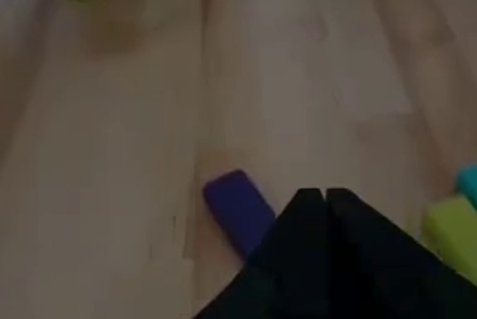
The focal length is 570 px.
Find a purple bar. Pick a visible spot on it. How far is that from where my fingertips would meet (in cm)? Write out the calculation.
Where the fingertips would meet: at (331, 215), depth ≈ 11.0 cm
Purple bar: at (237, 211), depth ≈ 28.0 cm
Ahead = object depth - fingertip depth = 28.0 - 11.0 = 17.0 cm
Right of the fingertips ≈ -3.1 cm
Down from the fingertips ≈ 2.8 cm
Straight-line distance = √(ahead² + right² + down²) = √(17.0² + (-3.1)² + 2.8²) = 17.5 cm
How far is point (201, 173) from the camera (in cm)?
31.7
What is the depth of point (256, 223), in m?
0.274
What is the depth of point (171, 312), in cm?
25.3
